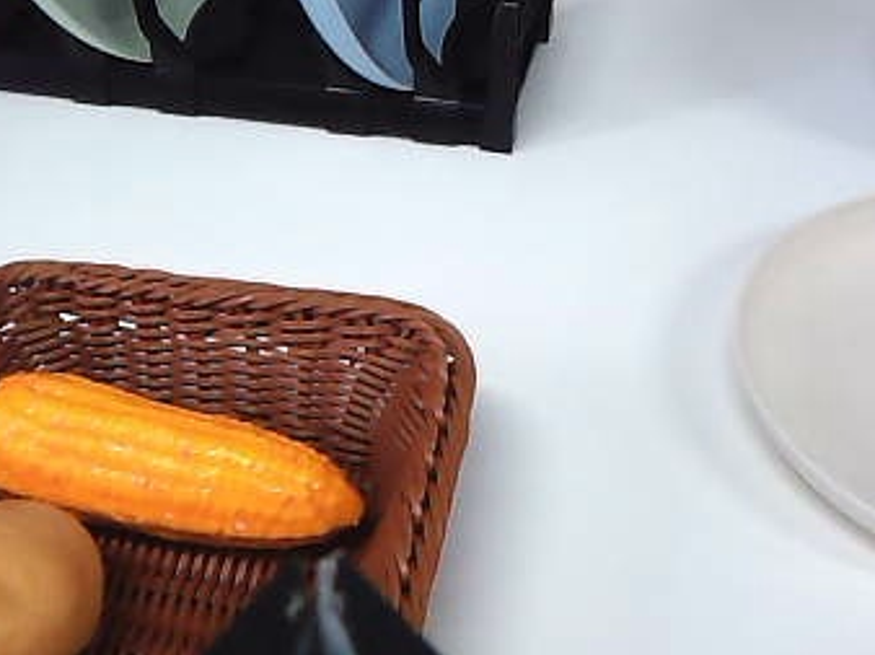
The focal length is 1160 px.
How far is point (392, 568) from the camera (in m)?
0.335
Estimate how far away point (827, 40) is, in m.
0.626
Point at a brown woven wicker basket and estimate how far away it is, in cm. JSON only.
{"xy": [198, 330], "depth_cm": 42.2}
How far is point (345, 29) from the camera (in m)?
0.516
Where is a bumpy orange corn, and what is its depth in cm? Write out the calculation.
Pixel: (156, 459)
Edge pixels: (149, 532), (183, 407)
Size in pixels = sqrt((183 - 149)**2 + (532 - 407)**2) = 130 px
Physical size ~ 4.2 cm
Depth = focal length * physical size / size in pixels = 1160 * 4.2 / 130 = 37.5 cm
